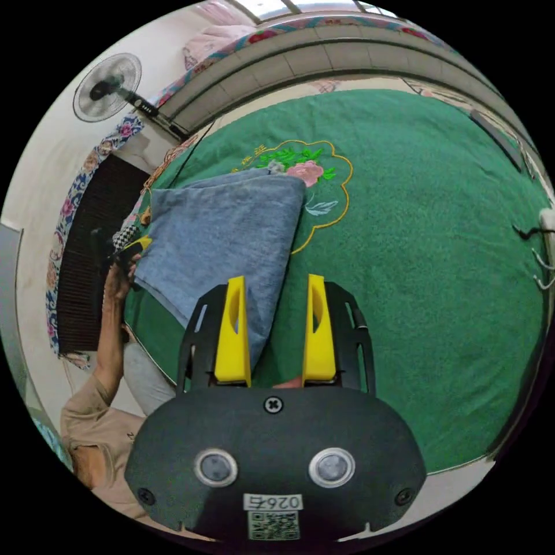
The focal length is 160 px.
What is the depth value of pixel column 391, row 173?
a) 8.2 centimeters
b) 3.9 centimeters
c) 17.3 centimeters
c
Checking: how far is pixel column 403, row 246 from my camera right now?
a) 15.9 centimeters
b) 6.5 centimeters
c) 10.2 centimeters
a
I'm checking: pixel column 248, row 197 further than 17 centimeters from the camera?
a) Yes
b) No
a
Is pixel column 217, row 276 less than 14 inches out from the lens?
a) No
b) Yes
b
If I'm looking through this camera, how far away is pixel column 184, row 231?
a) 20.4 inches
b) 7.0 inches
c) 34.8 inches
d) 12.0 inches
d
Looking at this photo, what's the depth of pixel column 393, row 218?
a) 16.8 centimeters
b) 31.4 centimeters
a
